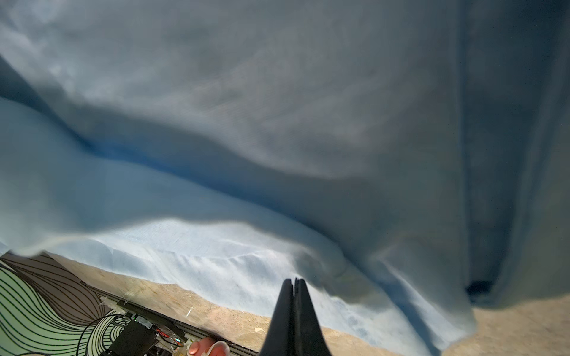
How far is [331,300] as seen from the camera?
0.312ft

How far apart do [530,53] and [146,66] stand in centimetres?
10.1

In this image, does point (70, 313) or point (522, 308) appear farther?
point (70, 313)

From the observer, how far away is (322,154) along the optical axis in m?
0.064

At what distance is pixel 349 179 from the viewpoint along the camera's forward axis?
66 millimetres

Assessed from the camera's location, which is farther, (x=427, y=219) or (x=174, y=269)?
(x=174, y=269)

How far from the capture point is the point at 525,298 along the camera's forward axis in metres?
0.071

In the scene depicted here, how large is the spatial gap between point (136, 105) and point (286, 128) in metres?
0.057

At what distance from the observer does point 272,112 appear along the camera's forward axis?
6.1cm

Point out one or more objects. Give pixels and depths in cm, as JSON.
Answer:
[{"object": "blue shirt", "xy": [277, 123], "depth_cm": 6.3}]

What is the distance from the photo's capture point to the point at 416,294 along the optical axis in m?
0.081

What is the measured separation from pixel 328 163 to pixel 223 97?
0.127ft

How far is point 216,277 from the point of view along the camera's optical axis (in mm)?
127

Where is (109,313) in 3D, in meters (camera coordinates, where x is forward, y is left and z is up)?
(0.616, 0.567, -0.399)

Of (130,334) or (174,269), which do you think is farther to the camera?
(130,334)

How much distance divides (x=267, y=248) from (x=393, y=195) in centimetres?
5.8

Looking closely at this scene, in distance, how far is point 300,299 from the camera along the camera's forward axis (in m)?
0.077

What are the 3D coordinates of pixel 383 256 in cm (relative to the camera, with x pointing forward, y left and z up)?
(7.9, -3.5, -3.0)
